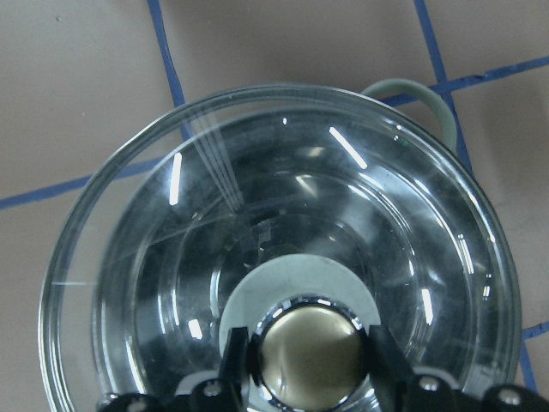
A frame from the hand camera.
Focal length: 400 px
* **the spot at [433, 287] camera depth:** 21.4 cm.
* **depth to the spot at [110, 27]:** 35.7 cm.
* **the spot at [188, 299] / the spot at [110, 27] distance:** 27.6 cm.
